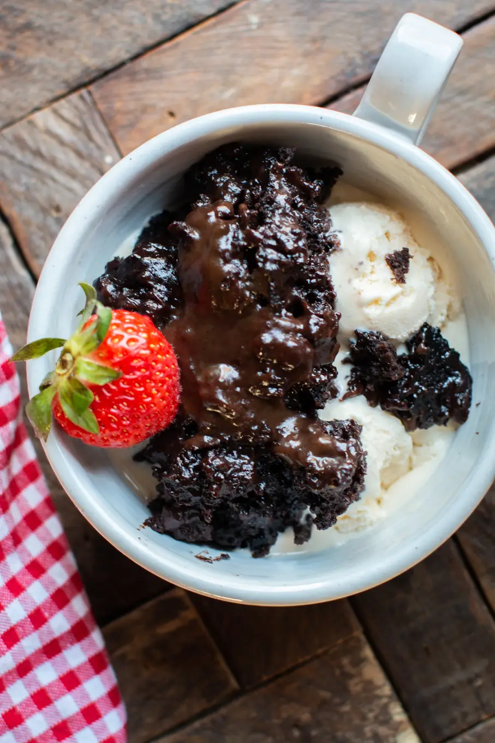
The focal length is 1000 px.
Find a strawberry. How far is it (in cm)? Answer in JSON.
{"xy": [107, 379], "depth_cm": 20.8}
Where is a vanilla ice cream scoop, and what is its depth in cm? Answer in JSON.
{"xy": [377, 275], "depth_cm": 24.1}
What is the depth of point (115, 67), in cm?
28.5
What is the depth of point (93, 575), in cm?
29.3
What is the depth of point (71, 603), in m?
0.277
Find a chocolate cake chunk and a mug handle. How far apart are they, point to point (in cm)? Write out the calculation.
Chocolate cake chunk: pixel (246, 352), depth ≈ 21.8 cm
Mug handle: pixel (410, 76), depth ≈ 22.3 cm
Offset in the image plane ≈ 7.2 cm
Depth offset = 22.3 − 21.8 = 0.5 cm
Total distance = √(offset in the image plane² + depth offset²) = √(7.2² + 0.5²) = 7.2 cm
